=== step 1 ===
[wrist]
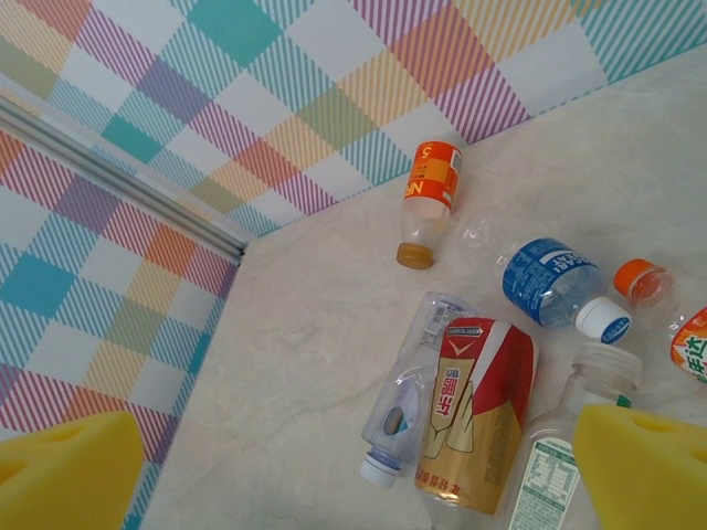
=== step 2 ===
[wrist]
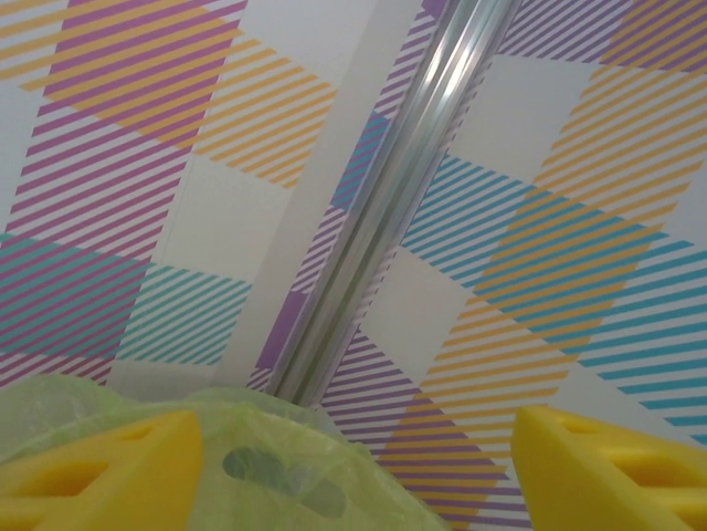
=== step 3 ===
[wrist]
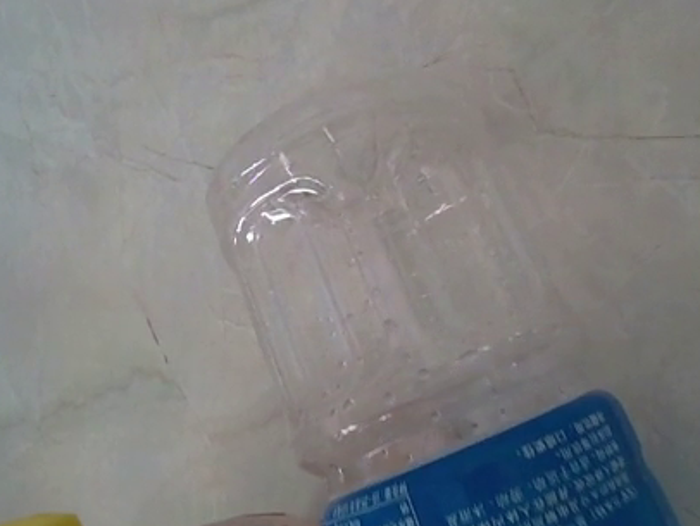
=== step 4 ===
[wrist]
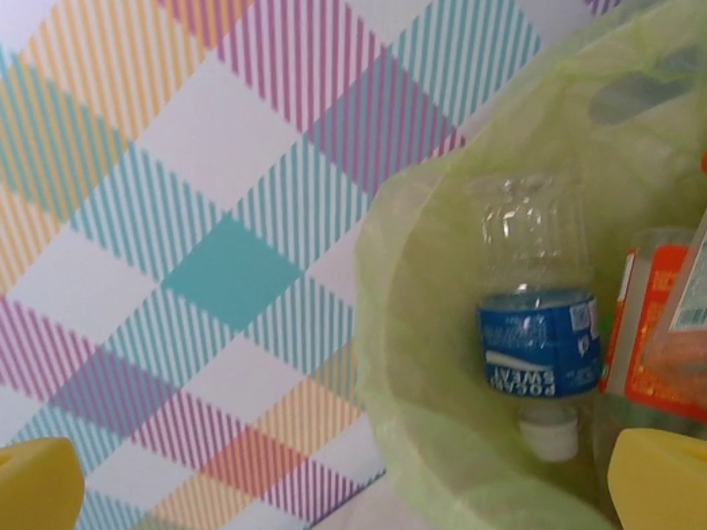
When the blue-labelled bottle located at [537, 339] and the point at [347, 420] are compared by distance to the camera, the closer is the blue-labelled bottle located at [537, 339].
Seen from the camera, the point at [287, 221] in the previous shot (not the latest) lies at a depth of 20.7 cm.
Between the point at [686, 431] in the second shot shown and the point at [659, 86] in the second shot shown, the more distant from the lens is the point at [659, 86] in the second shot shown.
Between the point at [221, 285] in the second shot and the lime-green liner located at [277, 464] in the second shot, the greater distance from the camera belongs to the point at [221, 285] in the second shot.
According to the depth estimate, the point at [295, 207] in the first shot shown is 81.5 cm from the camera.
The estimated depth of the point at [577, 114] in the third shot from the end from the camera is 29.1 cm.
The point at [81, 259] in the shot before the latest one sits 25.6 cm from the camera.
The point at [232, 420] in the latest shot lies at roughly 54.5 cm from the camera.
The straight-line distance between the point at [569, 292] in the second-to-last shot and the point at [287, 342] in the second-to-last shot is 8.3 cm.
